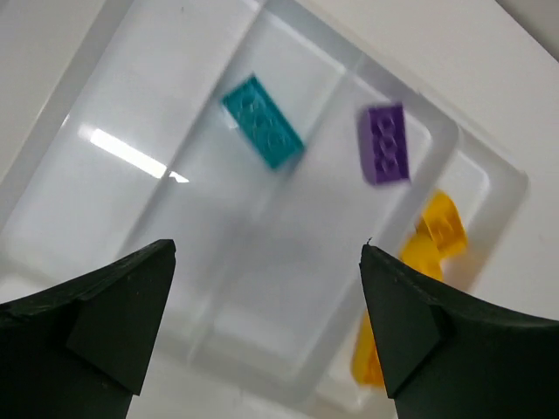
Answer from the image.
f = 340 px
Q: Which direction, right or left, should a viewer glance to move from the purple brick seen at [383, 148] over to the small square teal brick seen at [266, 128] in this picture?
A) left B) right
A: A
Q: Is it wrong to say the small square teal brick seen at [266, 128] isn't to the right of the purple brick seen at [383, 148]?
A) yes B) no
A: B
